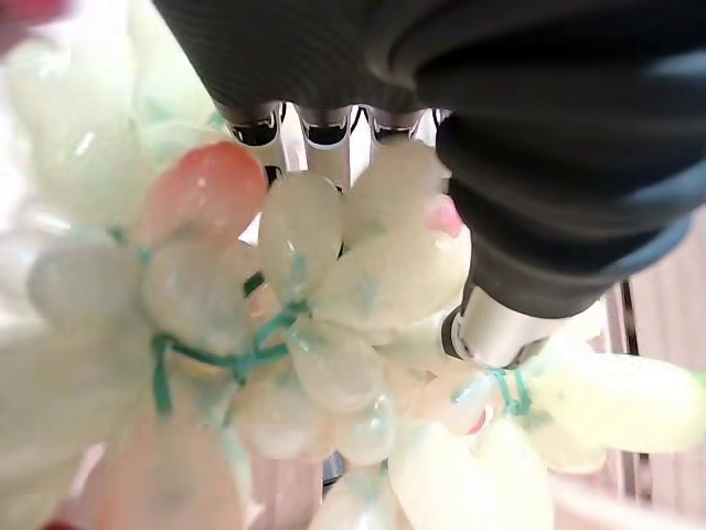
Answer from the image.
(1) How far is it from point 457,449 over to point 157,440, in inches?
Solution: 3.4 in
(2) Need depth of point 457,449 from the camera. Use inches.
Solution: 4.3 in
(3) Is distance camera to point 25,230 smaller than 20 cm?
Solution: yes
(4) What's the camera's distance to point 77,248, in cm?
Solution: 9.1 cm
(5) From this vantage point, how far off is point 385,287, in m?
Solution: 0.097 m
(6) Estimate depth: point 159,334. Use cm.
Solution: 9.6 cm
